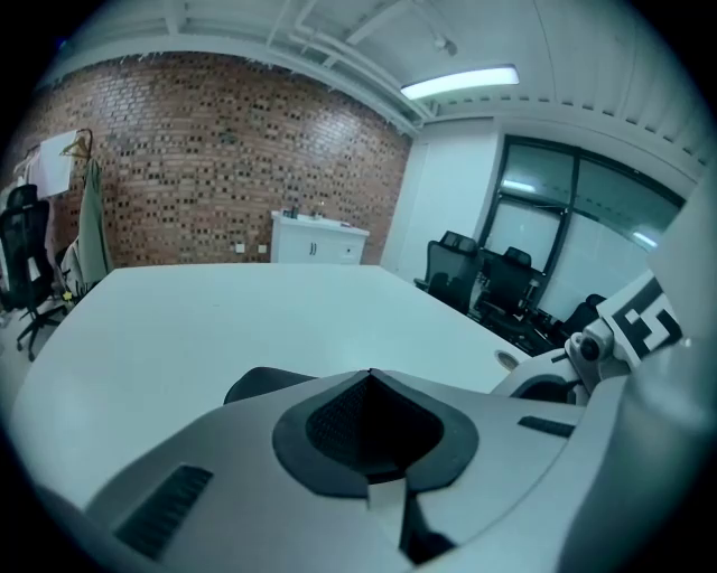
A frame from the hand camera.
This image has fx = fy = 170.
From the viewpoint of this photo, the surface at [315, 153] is 154.1 centimetres away.
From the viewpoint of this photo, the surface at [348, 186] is 195.1 centimetres away.
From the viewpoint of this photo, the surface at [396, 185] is 234.2 centimetres away.
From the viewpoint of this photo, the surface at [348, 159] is 177.9 centimetres away.
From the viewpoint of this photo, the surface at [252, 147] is 116.3 centimetres away.
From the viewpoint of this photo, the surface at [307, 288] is 34.5 centimetres away.
